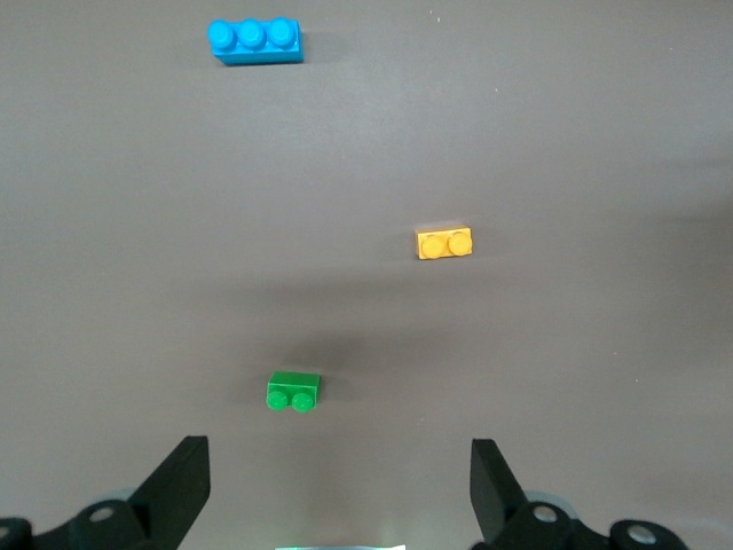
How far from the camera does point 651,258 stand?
57.1 centimetres

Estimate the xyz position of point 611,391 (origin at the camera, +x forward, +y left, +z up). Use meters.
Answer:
(0.613, -0.335, -0.155)

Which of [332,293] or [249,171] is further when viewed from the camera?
[332,293]

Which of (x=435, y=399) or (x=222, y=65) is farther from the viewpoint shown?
(x=435, y=399)

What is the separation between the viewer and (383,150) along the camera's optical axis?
537mm

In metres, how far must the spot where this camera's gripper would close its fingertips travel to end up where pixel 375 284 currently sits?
0.41

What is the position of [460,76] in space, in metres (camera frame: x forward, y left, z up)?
(0.519, -0.107, 0.239)

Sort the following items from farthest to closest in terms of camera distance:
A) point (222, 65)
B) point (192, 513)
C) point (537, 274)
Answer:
point (537, 274)
point (222, 65)
point (192, 513)

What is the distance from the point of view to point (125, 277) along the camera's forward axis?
56.8cm

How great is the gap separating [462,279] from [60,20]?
0.56 metres

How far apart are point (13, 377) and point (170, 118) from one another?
0.41 meters

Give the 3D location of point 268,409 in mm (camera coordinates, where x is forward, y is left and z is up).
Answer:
(612, 140, -179)

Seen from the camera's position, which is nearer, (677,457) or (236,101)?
(236,101)

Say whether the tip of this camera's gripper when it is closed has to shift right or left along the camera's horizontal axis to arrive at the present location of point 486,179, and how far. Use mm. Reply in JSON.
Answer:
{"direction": "right", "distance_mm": 153}

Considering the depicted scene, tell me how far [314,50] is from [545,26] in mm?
269

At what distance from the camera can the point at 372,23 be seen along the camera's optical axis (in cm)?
50.4

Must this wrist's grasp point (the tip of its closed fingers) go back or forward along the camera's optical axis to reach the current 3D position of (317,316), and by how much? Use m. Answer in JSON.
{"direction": "forward", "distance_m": 0.419}

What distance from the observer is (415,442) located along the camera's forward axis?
0.63 meters

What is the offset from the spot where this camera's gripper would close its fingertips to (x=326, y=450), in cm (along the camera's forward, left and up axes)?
(46.3, 5.1, -18.0)

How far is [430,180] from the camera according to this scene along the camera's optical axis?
1.791 ft

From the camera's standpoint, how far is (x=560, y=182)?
0.55 meters

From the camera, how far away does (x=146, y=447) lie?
0.62 meters

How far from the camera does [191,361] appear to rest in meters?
0.59

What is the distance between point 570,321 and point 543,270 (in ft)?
0.27

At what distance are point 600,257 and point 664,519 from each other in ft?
1.40

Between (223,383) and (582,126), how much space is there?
0.56 m

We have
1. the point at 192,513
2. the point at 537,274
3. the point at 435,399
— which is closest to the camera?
the point at 192,513
